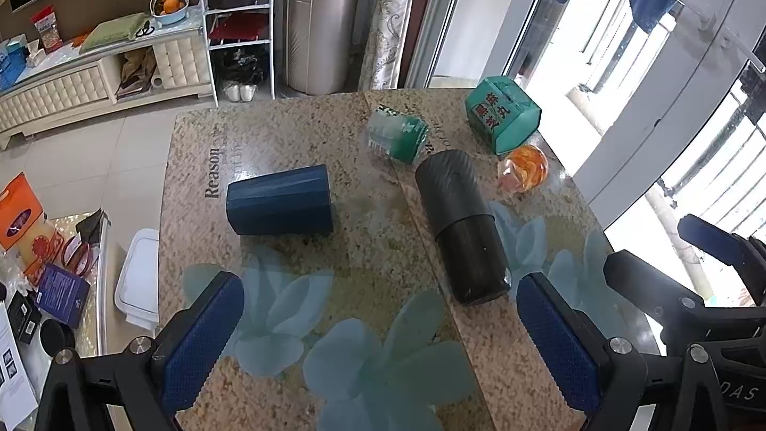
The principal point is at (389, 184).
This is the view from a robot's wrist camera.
[request] With the camera at the origin and axes x right, y down, z forward, what are the coordinates of the black cylindrical flask in inches?
[reply] (3.3, 2.2, 13.6)
[request] Express the location of the dark blue cup relative to the camera as a 3D vector in inches, with the axes being x right, y down, z forward.
[reply] (-4.3, 0.8, 13.0)
